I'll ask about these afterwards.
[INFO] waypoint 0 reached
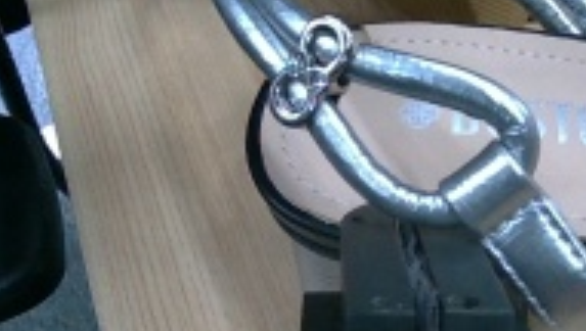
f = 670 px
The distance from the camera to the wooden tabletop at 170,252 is seven inches.
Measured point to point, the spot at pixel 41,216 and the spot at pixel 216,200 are three inches apart.
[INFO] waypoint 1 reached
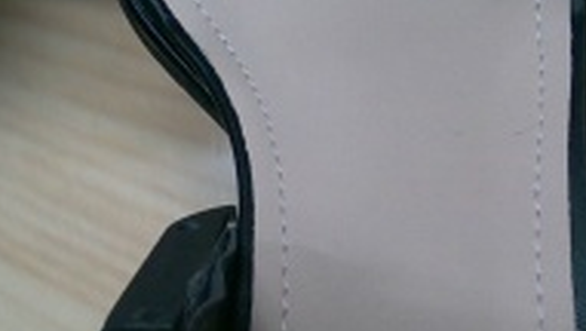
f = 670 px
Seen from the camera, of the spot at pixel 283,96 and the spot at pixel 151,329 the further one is the spot at pixel 283,96.
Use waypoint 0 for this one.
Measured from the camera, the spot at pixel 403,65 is three inches away.
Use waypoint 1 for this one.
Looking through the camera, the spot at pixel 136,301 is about three inches away.
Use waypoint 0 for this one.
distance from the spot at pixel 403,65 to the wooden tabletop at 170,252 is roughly five inches
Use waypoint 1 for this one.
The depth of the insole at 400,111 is three inches.
